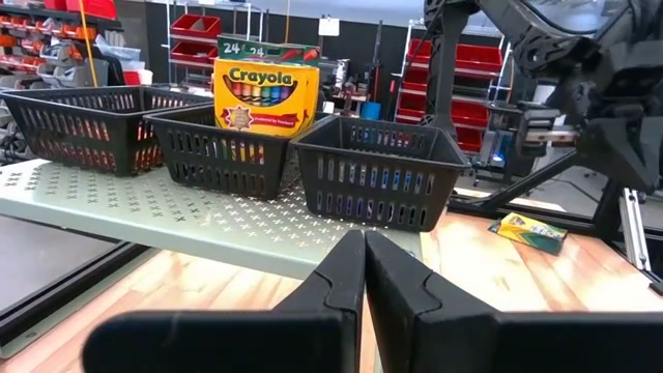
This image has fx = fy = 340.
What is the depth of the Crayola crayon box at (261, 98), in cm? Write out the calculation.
Physical span ≈ 8.8 cm
Edge pixels: (215, 94), (316, 103)
Span in pixels = √((316 - 215)² + (103 - 94)²) = 101 px
Distance = focal length × physical span / span in pixels = 340 × 8.8 / 101 = 29.6 cm
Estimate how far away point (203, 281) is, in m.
0.397
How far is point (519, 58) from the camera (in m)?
0.462
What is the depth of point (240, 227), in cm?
21.0
